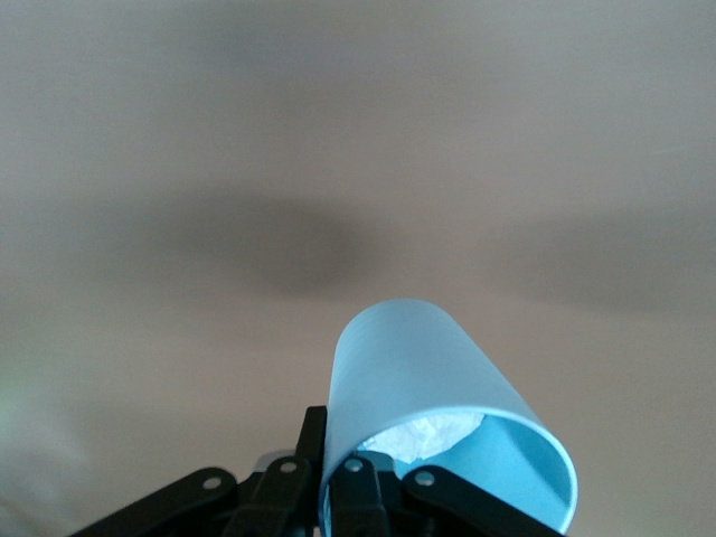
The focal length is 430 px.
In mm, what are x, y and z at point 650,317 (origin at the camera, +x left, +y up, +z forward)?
(-197, -32, 292)

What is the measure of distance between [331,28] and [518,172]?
130 millimetres

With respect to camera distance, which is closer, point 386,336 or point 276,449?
point 386,336

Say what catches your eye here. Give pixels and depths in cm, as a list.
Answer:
- pale blue cup [431,410]: 11.1 cm

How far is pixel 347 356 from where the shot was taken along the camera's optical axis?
163 millimetres

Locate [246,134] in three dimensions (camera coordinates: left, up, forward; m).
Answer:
(0.069, 0.082, 0.261)

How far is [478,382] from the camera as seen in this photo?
0.411 ft

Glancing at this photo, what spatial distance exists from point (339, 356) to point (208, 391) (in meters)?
0.278

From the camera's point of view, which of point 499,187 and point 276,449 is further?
point 276,449

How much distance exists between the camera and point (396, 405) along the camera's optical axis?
115mm

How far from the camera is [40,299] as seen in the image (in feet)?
1.183

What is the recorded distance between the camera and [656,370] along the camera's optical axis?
12.47 inches

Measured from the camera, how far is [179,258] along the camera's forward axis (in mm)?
322

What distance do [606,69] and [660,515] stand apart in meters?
0.425

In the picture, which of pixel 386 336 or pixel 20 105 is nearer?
pixel 386 336

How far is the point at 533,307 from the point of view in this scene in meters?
0.301

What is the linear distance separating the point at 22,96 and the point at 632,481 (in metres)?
0.560

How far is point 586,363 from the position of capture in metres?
0.321
